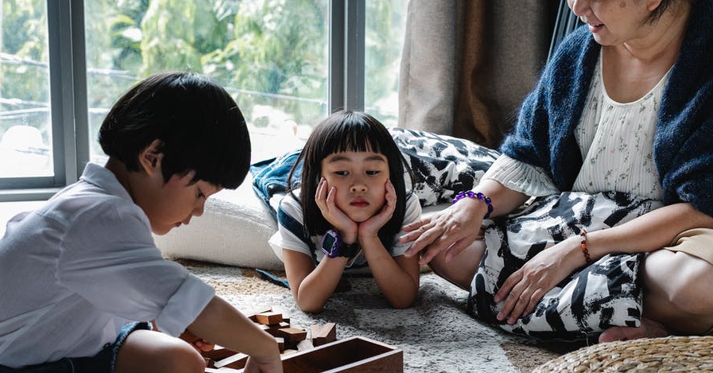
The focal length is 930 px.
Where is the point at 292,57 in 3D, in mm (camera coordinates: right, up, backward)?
(-237, 476, -3456)

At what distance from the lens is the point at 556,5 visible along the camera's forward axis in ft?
10.6

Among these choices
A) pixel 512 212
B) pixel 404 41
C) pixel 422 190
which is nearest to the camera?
pixel 512 212

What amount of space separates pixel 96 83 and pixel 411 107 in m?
1.11

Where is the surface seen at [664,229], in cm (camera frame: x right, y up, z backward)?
(58, -8, -175)

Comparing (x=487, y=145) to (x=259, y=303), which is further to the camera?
(x=487, y=145)

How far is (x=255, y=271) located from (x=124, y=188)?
3.45 ft

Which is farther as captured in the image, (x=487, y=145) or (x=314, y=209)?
(x=487, y=145)

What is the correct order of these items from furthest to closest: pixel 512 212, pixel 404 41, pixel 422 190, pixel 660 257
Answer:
pixel 404 41, pixel 422 190, pixel 512 212, pixel 660 257

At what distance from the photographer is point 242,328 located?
1.26m

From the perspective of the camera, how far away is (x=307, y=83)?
349cm

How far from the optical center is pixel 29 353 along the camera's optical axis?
129cm

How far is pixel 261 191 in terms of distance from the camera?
247cm

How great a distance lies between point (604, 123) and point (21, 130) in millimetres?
2131

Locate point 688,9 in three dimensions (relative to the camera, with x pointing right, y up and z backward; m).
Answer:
(0.66, 0.35, -1.83)

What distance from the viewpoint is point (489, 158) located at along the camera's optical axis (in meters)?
2.57

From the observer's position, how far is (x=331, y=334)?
5.49 ft

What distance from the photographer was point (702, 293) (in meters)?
1.66

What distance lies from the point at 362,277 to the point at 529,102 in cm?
60

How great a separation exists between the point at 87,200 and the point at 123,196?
0.05 meters

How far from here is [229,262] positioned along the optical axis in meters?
2.41

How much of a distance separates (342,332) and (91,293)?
736 millimetres

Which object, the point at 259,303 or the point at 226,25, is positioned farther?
the point at 226,25
